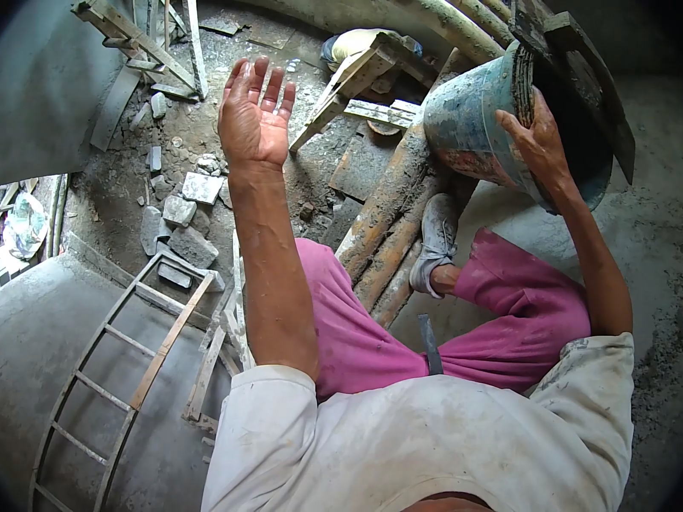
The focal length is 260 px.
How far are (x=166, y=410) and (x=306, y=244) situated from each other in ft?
6.105

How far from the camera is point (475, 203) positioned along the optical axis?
1127 mm

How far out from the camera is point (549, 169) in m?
0.220

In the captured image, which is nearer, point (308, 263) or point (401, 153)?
point (308, 263)

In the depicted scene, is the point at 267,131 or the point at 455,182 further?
the point at 455,182

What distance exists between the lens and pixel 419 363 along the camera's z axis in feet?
1.272

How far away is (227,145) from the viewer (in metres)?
0.214

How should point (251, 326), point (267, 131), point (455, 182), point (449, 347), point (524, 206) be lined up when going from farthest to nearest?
1. point (524, 206)
2. point (455, 182)
3. point (449, 347)
4. point (251, 326)
5. point (267, 131)

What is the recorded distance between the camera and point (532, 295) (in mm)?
296

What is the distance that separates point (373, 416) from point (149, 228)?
2232mm

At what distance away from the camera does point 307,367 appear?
0.962 feet

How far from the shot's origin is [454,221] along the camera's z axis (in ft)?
2.063

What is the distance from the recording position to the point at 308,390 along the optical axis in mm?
275

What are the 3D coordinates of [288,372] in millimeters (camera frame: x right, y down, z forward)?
(-60, 131, 272)

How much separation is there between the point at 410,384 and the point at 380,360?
0.070 m

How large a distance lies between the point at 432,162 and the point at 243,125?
0.527 metres

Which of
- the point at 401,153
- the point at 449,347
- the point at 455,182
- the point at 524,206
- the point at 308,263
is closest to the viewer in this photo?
the point at 308,263

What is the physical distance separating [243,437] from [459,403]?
0.237 metres

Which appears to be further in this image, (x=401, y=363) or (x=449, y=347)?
(x=449, y=347)

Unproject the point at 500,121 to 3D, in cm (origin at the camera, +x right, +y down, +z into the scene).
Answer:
(21.5, -18.2, 27.1)

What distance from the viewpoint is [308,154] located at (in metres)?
1.927

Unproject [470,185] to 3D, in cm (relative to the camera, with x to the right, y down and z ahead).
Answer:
(36.4, -20.0, 66.0)

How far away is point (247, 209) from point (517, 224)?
97.8 centimetres
